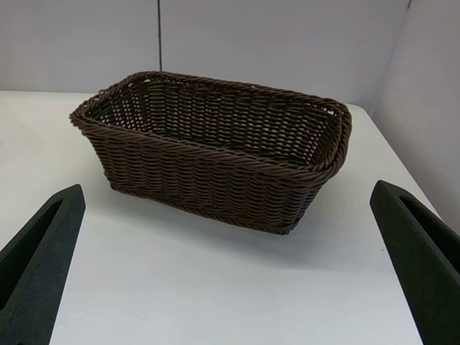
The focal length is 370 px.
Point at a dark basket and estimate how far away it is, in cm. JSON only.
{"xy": [214, 133], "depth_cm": 51.6}
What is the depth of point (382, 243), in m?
0.379
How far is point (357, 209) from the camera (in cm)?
42.3
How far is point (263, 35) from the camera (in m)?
0.620
